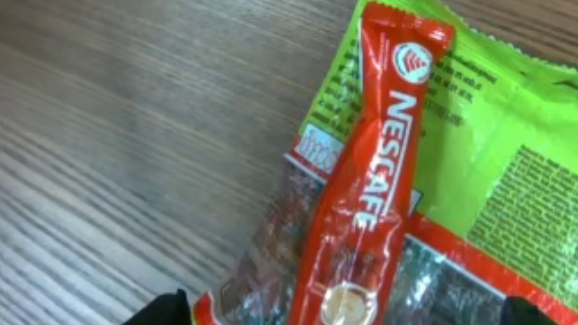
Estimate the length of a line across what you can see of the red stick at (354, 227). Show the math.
Actual size ≈ 3.1 cm
Opposite edges: (314, 217), (404, 240)
Size in pixels = √((404 − 314)² + (240 − 217)²) = 93 px
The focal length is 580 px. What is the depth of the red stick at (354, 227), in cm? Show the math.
Distance from the camera = focal length × actual size / size in pixels = 580 × 3.1 / 93 = 19.3 cm
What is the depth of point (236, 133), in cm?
23.9
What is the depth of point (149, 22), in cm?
25.2
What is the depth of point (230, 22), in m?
0.242
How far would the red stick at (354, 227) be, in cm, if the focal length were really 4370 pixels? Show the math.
Distance from the camera = focal length × actual size / size in pixels = 4370 × 3.1 / 93 = 145.7 cm
